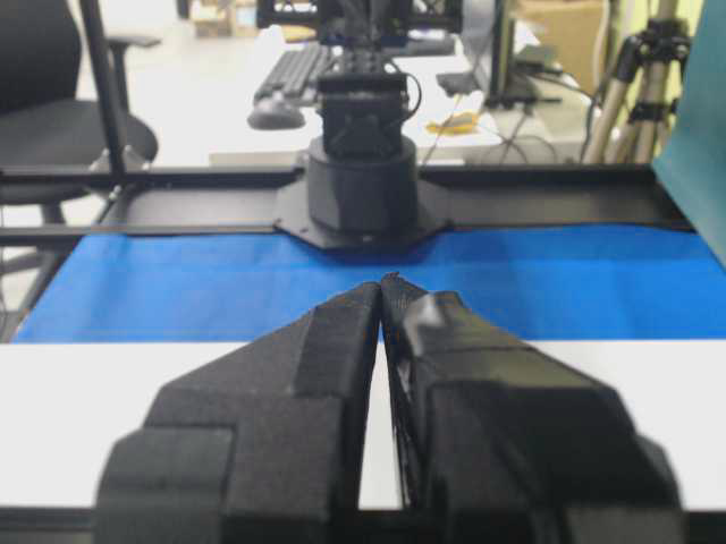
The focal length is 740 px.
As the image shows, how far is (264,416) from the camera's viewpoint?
84mm

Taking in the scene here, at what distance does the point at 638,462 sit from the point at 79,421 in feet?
1.451

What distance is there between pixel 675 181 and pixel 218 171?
0.560m

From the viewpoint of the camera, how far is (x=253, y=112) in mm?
1381

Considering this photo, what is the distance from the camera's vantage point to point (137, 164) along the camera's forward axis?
0.968m

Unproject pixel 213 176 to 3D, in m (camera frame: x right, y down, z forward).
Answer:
(-0.184, -0.135, 0.937)

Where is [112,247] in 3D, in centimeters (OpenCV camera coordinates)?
(-26.4, -3.7, 79.1)

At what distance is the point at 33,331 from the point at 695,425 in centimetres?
53.7

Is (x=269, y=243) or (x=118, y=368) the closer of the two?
(x=118, y=368)

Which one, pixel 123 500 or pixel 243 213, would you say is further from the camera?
pixel 243 213

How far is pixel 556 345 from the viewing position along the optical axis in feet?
1.681

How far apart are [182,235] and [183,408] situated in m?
0.757

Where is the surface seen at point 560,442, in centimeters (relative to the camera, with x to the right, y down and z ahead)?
(2.2, 1.7, 7.9)

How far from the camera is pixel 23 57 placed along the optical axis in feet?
6.021

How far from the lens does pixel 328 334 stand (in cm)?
11.5

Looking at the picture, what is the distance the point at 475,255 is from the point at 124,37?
4.094 feet

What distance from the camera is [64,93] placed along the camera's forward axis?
6.467 ft

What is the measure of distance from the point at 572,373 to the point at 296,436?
38 mm

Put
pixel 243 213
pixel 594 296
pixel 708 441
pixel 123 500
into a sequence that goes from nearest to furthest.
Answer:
pixel 123 500, pixel 708 441, pixel 594 296, pixel 243 213

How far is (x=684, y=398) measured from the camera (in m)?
0.461

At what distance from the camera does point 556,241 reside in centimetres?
80.8

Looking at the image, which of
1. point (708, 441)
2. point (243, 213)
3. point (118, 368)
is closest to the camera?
point (708, 441)

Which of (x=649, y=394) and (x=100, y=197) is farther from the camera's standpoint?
(x=100, y=197)
